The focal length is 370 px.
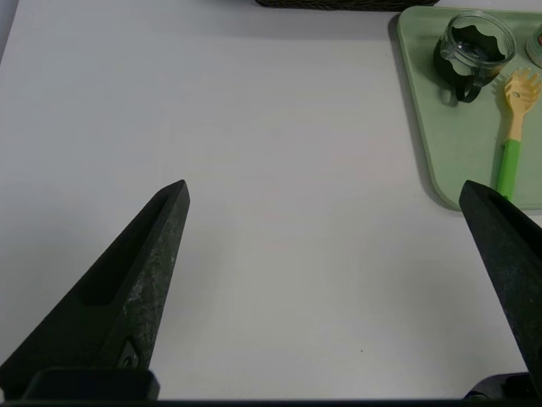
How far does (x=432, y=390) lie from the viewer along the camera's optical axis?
28.5 cm

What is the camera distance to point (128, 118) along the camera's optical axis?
363 millimetres

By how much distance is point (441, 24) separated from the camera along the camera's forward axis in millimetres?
432

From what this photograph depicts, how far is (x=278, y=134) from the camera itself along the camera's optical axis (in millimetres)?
365

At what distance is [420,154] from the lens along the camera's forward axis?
36.5 cm

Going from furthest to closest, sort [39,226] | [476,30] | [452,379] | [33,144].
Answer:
[476,30] → [33,144] → [39,226] → [452,379]

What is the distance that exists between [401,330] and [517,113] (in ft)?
0.881

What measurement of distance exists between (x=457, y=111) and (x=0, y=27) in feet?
1.650

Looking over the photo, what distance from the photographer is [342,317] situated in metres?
0.303

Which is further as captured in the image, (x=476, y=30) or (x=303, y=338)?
(x=476, y=30)

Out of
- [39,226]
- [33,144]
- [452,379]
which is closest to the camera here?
[452,379]

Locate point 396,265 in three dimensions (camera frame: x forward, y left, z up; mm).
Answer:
(321, -113, -56)

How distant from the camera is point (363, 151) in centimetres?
36.2

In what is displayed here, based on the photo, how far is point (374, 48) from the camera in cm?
41.3

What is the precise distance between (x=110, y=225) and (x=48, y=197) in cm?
6.2

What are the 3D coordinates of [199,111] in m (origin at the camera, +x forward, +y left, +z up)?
(0.370, 0.071, 0.092)

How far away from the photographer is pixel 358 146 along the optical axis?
364 mm

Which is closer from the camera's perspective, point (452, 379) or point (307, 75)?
point (452, 379)

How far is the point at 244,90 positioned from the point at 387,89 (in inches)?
6.12

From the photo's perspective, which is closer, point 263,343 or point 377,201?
point 263,343

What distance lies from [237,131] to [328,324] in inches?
7.84

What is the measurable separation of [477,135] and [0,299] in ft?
1.528

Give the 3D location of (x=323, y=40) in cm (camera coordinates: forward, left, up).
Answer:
(41.3, -6.1, 18.7)
